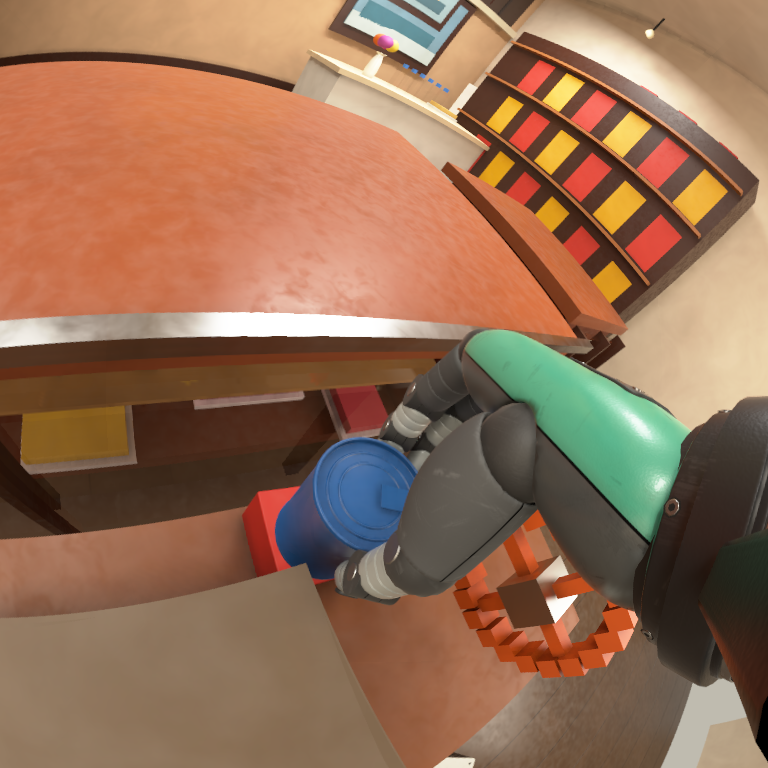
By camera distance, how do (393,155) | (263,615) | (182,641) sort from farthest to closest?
(393,155), (263,615), (182,641)

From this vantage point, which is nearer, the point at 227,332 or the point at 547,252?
the point at 227,332

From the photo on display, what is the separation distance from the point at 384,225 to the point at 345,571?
0.70 meters

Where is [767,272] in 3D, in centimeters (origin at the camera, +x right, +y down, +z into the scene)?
(321.6, -93.5, 159.3)

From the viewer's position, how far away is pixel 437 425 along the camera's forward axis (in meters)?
0.22

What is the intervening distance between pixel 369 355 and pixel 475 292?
1.089ft

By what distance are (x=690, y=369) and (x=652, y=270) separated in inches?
39.13

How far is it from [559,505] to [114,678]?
6.74 inches

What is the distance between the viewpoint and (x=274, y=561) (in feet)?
0.84

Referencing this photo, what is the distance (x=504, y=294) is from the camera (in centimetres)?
83.8

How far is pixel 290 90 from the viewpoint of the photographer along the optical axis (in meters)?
3.04

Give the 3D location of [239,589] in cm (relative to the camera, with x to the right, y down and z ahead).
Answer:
(-6.3, 8.9, 12.8)

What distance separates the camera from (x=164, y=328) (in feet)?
0.89

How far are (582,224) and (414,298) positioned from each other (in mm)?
2847

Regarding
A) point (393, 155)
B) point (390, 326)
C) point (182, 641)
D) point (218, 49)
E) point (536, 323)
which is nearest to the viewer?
point (182, 641)

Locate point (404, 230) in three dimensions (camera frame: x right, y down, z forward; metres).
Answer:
(0.046, -0.344, 0.743)

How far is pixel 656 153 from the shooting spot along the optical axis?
1.85m

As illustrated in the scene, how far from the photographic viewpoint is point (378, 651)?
32.3 centimetres

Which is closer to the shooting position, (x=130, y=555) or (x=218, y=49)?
(x=130, y=555)

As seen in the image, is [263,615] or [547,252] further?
[547,252]

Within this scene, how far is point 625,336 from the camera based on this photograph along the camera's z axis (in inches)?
110.32

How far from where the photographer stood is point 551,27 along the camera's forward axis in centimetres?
252.6

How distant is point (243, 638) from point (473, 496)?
11.6 cm
